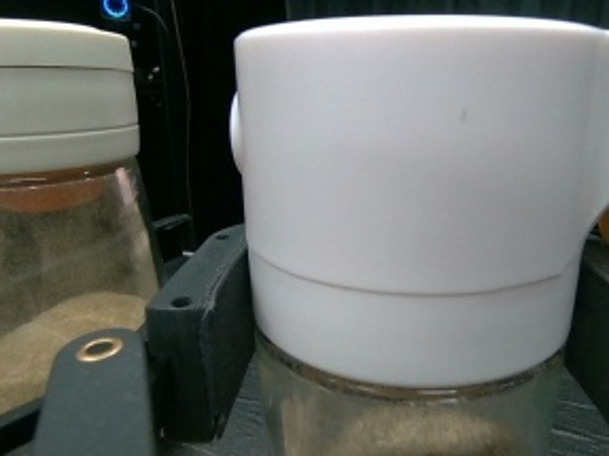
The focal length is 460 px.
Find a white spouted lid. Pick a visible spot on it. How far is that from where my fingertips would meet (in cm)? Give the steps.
Where the fingertips would meet: at (398, 249), depth ≈ 11.2 cm
White spouted lid: at (26, 109), depth ≈ 11.0 cm
Forward = object depth - fingertip depth = 11.0 - 11.2 = -0.2 cm
Right of the fingertips ≈ -8.9 cm
Down from the fingertips ≈ -3.4 cm
Straight-line distance = sqrt(forward^2 + right^2 + down^2) = sqrt((-0.2)^2 + (-8.9)^2 + (-3.4)^2) = 9.5 cm
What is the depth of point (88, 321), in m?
0.13
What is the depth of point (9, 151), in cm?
11.1
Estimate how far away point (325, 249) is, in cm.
6.5
